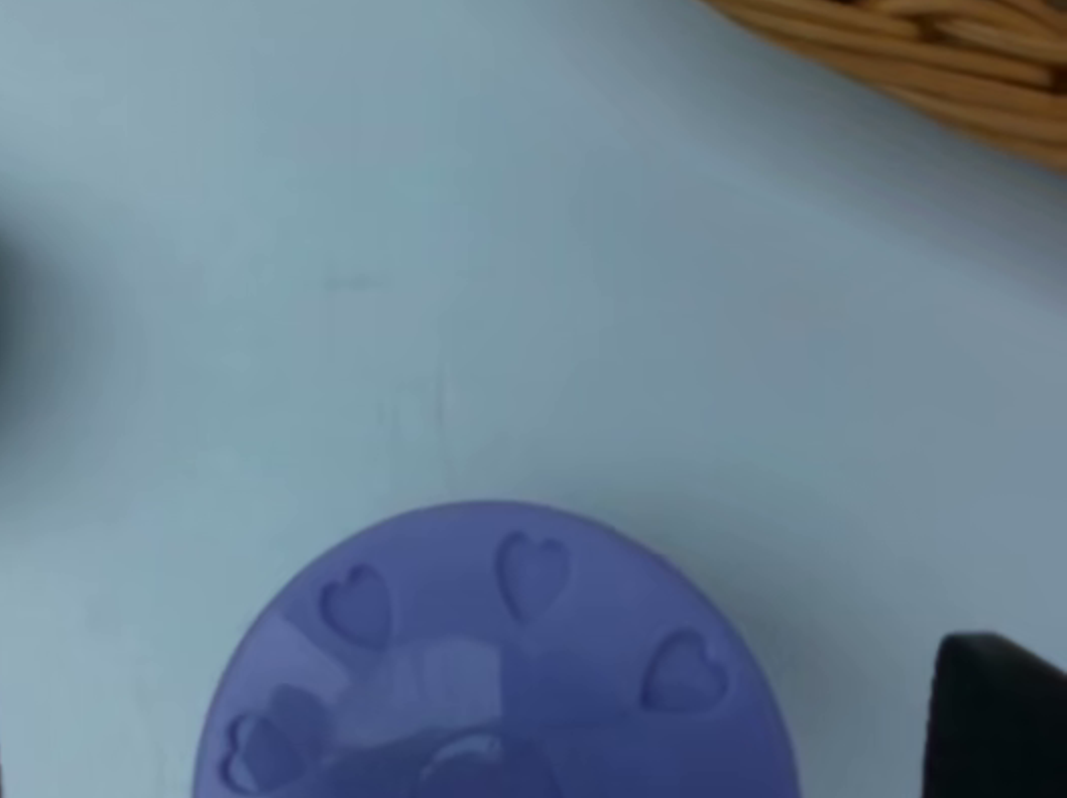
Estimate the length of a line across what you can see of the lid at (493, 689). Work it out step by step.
Physical size ~ 7.1 cm
Opposite edges: (216, 689), (769, 689)
Size in pixels = 769 - 216 = 553 px
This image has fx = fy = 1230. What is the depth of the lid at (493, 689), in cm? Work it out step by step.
Depth = focal length * physical size / size in pixels = 1230 * 7.1 / 553 = 15.8 cm
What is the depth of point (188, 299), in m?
0.229
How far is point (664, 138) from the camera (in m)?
0.227
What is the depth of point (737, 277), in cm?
22.1
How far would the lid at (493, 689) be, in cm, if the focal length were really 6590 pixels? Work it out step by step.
Depth = focal length * physical size / size in pixels = 6590 * 7.1 / 553 = 84.6 cm
